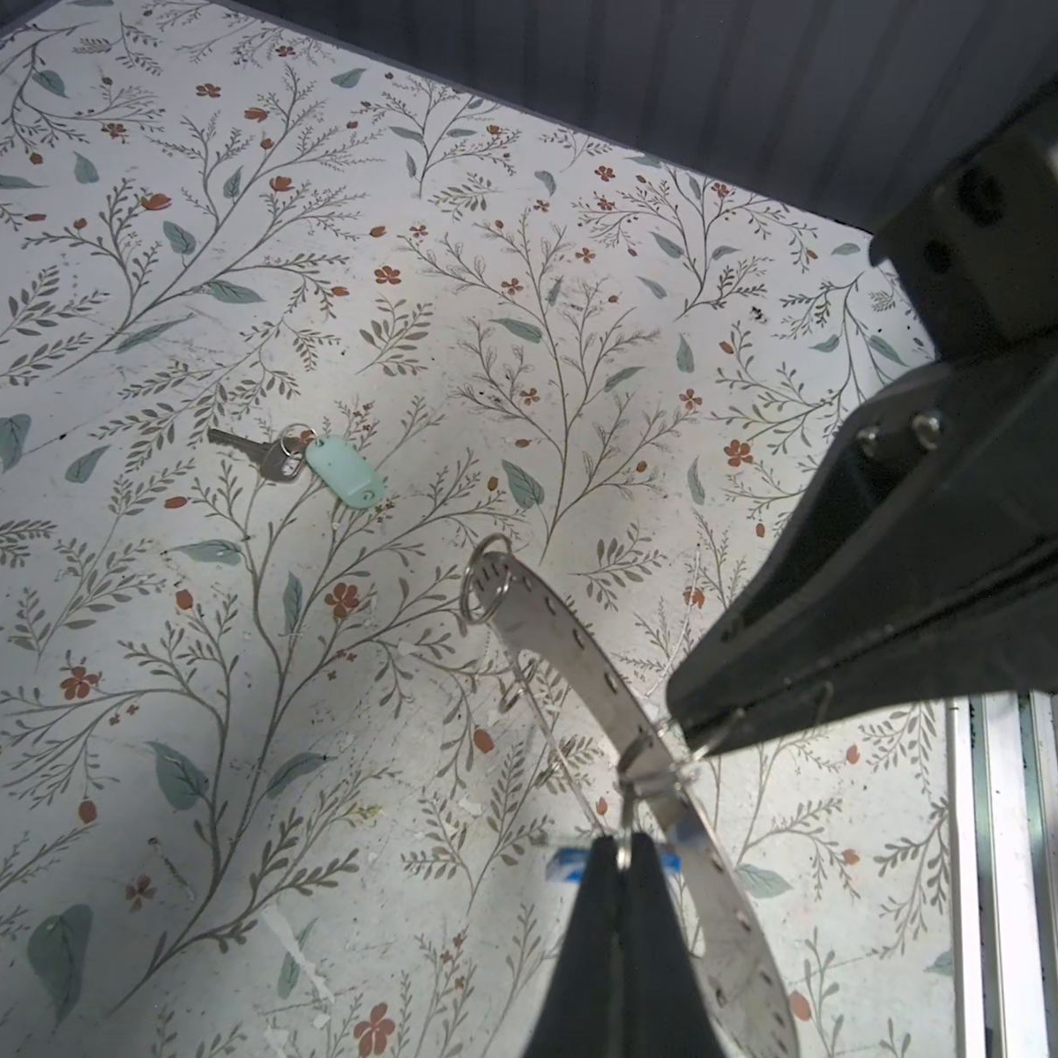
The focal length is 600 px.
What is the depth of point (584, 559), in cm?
32.1
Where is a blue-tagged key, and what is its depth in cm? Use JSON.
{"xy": [339, 465], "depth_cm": 31.6}
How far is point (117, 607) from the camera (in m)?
0.269
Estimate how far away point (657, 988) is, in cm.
6.5
